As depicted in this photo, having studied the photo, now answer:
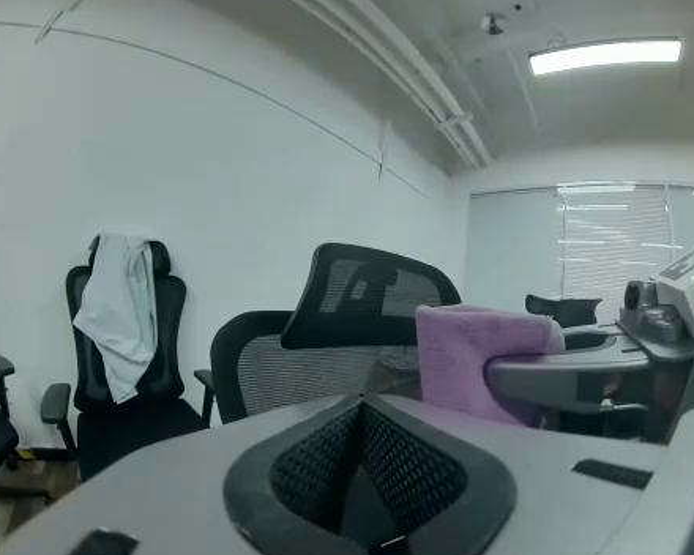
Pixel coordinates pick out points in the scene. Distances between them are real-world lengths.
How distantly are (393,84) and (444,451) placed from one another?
2.871 m

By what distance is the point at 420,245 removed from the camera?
2331mm

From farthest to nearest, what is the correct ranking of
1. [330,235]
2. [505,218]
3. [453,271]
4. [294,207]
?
[453,271]
[505,218]
[330,235]
[294,207]

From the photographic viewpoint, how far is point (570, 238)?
1.785 metres

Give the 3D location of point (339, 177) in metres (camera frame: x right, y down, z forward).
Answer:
(-0.054, -0.724, 1.645)

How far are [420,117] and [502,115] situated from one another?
1.089 metres

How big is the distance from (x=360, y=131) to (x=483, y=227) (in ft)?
5.770

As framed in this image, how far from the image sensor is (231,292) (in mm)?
1196

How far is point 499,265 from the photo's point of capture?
2331 millimetres

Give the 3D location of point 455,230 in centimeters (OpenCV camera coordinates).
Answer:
(132.2, -57.5, 273.1)

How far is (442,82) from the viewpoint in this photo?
1489 mm

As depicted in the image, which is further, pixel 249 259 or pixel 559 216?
pixel 559 216

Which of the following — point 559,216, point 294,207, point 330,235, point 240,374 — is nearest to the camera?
point 240,374

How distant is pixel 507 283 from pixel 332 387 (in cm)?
255.7

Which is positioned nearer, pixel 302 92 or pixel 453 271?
pixel 302 92

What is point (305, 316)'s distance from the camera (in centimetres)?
31.8

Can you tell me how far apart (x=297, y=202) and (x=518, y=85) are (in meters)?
2.793

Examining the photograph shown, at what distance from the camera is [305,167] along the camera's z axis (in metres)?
1.453

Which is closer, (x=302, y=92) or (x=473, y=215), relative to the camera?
(x=302, y=92)

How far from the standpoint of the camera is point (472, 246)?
2.591m

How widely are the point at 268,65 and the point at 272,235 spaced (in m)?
1.136

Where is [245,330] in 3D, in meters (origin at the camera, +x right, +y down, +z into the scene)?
(-0.149, 0.077, 0.330)

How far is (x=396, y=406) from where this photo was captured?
3.75 inches
